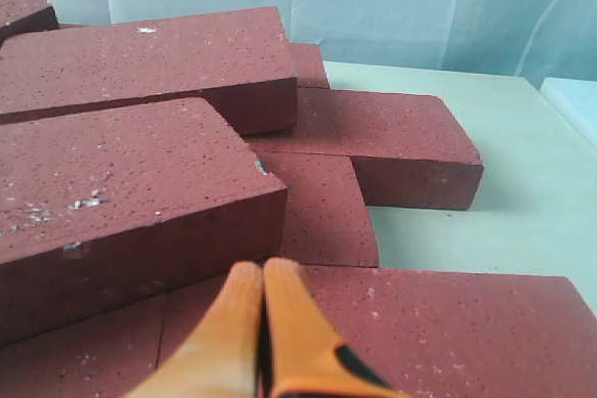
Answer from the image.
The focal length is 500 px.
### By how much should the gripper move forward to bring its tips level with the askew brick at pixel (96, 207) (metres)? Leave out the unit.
0.125

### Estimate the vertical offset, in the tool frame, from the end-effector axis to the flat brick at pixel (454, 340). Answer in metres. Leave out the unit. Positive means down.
0.107

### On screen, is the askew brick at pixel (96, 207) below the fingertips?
no

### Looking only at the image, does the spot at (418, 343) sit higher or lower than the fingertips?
lower

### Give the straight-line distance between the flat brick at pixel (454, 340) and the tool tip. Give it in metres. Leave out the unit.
0.186

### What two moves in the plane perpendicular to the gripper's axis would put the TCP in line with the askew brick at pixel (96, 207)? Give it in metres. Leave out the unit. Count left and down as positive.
(0.082, 0.034)

